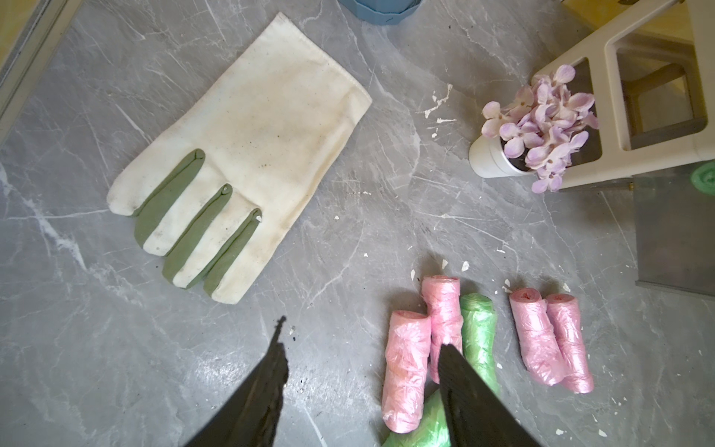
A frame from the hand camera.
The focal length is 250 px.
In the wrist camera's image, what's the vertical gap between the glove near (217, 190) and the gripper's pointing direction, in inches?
0.2 up
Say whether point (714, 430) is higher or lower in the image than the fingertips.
Lower
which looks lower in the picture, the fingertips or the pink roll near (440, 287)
The fingertips
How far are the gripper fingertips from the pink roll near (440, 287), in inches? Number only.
7.3
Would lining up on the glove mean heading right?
No
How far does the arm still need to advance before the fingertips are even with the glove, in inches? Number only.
6.1
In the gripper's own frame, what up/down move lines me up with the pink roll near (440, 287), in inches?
3.5 down
